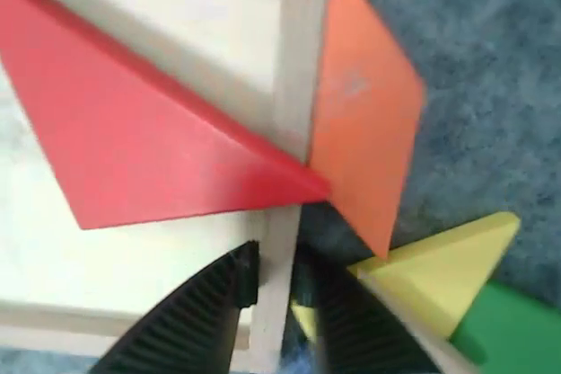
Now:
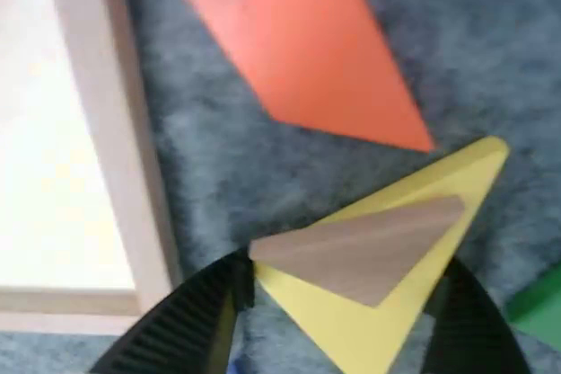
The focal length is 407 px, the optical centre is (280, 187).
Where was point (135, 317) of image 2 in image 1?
hidden
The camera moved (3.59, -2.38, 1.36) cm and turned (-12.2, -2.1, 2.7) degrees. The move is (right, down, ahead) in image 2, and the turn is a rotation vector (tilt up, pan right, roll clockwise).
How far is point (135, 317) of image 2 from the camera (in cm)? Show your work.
Match in image 1: hidden, so can't triangulate
Depth: about 12.8 cm
